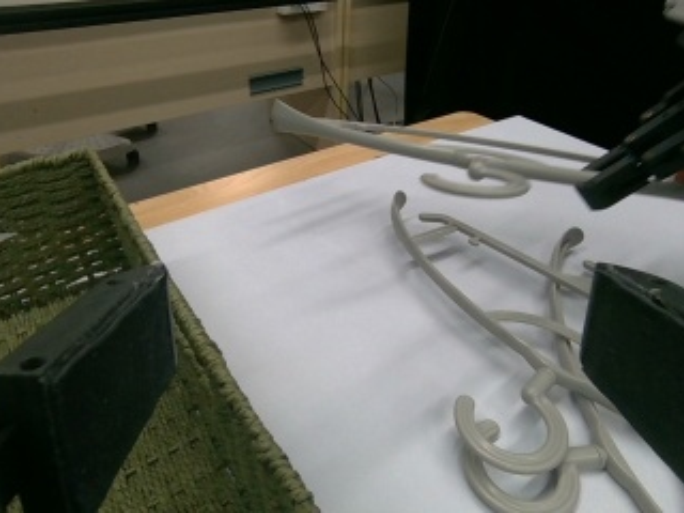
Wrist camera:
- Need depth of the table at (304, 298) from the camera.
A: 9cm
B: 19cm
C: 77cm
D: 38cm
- D
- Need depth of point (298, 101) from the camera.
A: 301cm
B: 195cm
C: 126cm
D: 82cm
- B
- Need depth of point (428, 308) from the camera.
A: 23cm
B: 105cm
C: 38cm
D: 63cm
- C
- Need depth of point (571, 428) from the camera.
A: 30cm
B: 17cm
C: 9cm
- A
